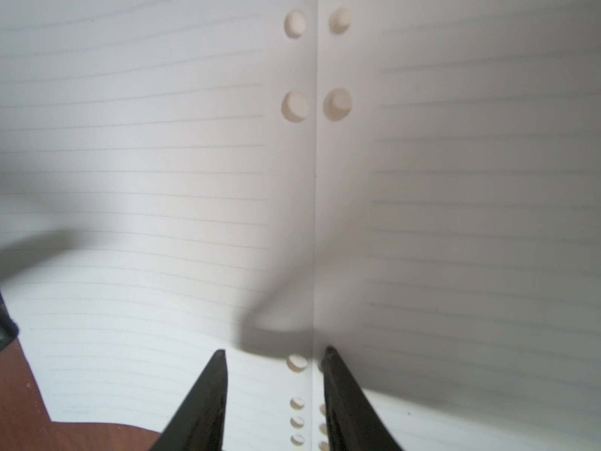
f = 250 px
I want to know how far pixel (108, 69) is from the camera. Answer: 7.8 centimetres.
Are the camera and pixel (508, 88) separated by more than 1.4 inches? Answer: Yes.
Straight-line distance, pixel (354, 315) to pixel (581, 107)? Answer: 7.6 centimetres.
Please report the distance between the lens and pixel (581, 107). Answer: 6.3 centimetres.
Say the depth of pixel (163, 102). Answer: 7.9 centimetres.
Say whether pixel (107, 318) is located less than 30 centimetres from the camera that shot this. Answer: Yes.
